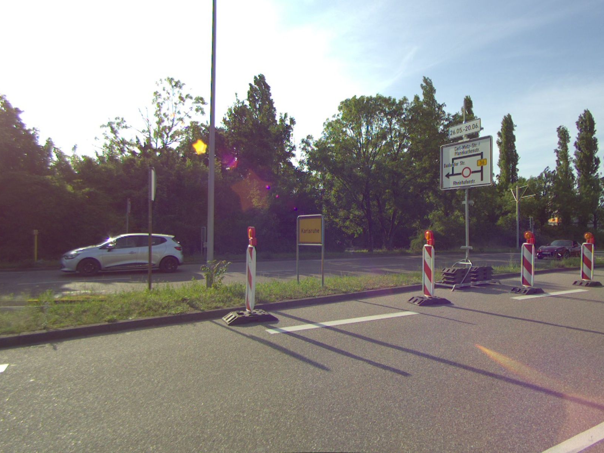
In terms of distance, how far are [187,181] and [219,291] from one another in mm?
15763

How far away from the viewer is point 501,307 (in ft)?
22.5

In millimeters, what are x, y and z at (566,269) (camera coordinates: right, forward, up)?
(10020, 13472, -1557)

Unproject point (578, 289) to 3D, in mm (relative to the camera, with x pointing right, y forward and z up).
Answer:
(6918, 8844, -1508)

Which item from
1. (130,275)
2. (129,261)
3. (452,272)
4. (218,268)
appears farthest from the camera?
(129,261)

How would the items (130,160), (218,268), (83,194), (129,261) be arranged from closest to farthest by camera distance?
1. (218,268)
2. (129,261)
3. (83,194)
4. (130,160)

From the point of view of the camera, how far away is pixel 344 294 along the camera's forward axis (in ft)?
26.7

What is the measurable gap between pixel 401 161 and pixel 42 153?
24982 mm

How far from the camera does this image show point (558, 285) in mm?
9227

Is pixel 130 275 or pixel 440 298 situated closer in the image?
pixel 440 298

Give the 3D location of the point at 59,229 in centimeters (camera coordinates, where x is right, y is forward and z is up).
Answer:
(-1195, 1920, -15)

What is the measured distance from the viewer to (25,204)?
17.3m

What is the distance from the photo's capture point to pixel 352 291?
825cm

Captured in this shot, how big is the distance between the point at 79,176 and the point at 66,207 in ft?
15.2

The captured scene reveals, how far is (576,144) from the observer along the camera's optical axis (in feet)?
228

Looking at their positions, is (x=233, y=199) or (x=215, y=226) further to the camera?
(x=233, y=199)

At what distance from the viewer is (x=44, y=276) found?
43.0 feet

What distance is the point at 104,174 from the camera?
22544mm

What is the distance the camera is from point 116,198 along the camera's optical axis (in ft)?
70.1

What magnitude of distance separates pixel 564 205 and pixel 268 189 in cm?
4237

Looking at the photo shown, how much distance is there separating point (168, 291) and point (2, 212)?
14.0m

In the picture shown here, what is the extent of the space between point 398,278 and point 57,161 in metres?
23.3

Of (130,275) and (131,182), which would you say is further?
(131,182)
